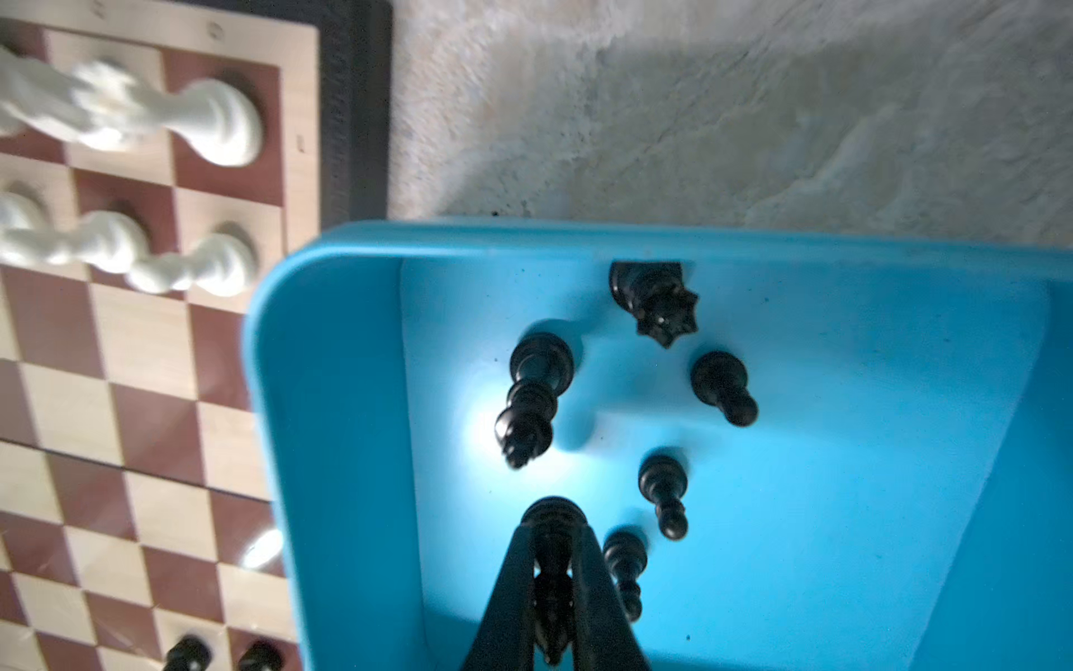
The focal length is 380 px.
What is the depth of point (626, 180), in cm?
10.5
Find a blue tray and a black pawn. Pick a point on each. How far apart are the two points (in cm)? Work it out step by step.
Blue tray: pixel (877, 546), depth ≈ 12.5 cm
Black pawn: pixel (661, 481), depth ≈ 11.8 cm
Offset in the image plane ≈ 7.7 cm
Depth offset = 12.5 - 11.8 = 0.7 cm
Straight-line distance = sqrt(offset in the image plane^2 + depth offset^2) = sqrt(7.7^2 + 0.7^2) = 7.7 cm
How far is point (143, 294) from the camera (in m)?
0.112
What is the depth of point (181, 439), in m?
0.126
